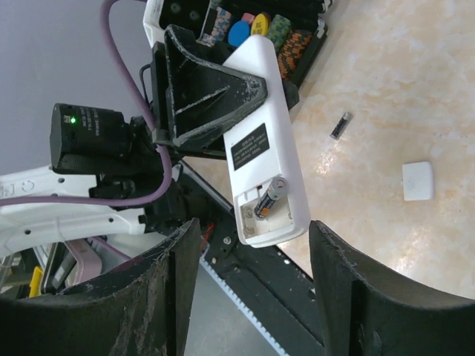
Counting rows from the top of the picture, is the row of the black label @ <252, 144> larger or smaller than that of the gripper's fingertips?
The row number is smaller for the black label @ <252, 144>.

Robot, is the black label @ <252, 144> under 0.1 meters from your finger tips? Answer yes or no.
Yes.

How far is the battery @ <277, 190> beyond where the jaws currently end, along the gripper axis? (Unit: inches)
Estimated 1 inch.

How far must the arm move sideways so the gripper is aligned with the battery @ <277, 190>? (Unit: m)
It comes to 0.01 meters right.

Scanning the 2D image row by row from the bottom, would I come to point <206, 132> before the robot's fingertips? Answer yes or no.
No.

